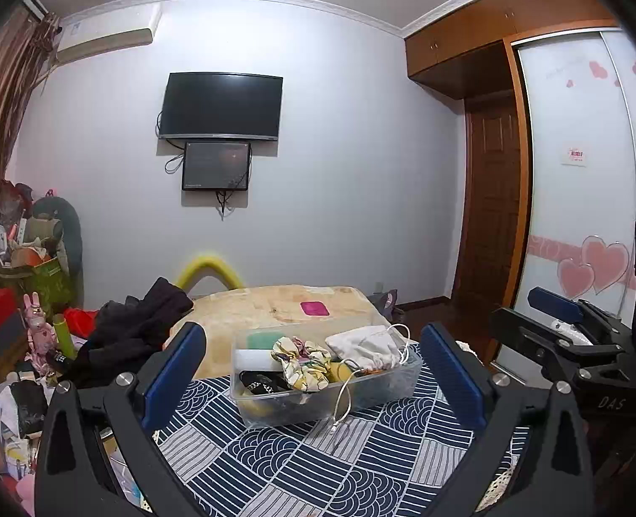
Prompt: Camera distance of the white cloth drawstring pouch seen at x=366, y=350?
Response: about 0.34 m

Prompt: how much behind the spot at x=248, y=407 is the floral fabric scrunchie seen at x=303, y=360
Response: about 0.05 m

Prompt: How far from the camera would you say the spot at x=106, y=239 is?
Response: about 1.21 m

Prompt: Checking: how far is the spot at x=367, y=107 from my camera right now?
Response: about 1.64 m

